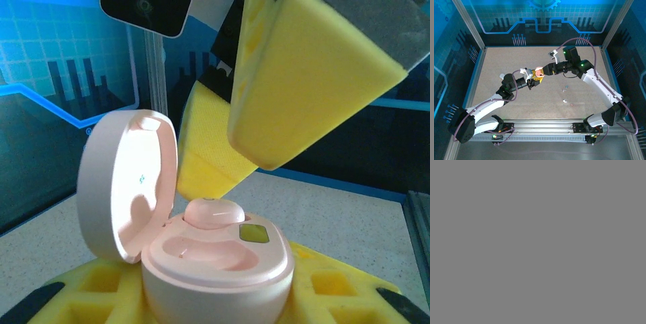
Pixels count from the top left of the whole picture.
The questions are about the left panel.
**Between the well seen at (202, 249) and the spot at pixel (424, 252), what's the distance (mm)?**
550 mm

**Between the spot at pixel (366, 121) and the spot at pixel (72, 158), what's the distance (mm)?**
712 mm

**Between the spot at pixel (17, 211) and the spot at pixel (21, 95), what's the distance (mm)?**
238 mm

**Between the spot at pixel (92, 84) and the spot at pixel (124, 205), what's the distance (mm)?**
667 mm

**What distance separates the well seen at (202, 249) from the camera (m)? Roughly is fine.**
0.07 m

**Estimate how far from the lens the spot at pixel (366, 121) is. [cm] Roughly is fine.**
62 cm

